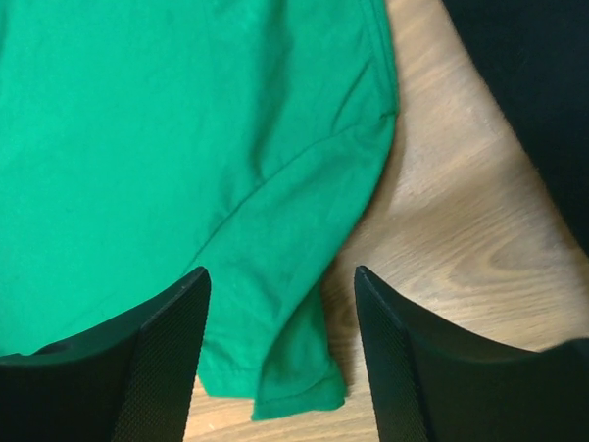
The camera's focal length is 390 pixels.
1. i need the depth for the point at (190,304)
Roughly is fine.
12 cm
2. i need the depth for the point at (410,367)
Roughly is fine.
7 cm
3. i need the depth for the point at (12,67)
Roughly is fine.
33 cm
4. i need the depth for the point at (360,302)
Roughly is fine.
13 cm
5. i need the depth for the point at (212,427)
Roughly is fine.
29 cm
